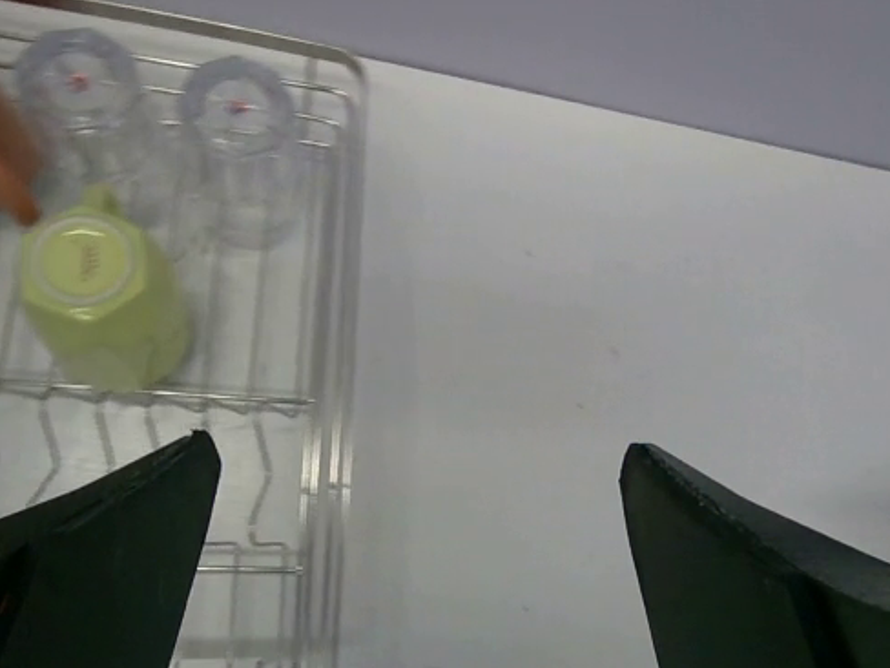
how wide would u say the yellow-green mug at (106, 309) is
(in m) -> approximately 0.074 meters
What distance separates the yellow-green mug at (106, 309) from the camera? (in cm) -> approximately 35.0 centimeters
